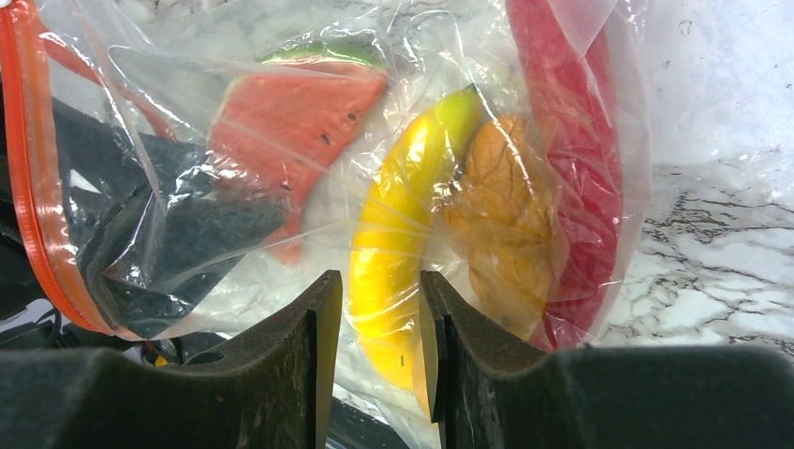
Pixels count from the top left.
Project the fingertip-to-yellow plastic banana @ [428, 150] vector onto the approach axis: how long is it, in cm? Roughly is fine. Just the number.
4
In the approach direction, what's the distance between the fingertips and the watermelon slice @ [293, 111], in cm? Roughly is fine. Just the number.
8
How far does the watermelon slice @ [293, 111] sit to either side of the jaws, in cm? Roughly is fine.
4 left
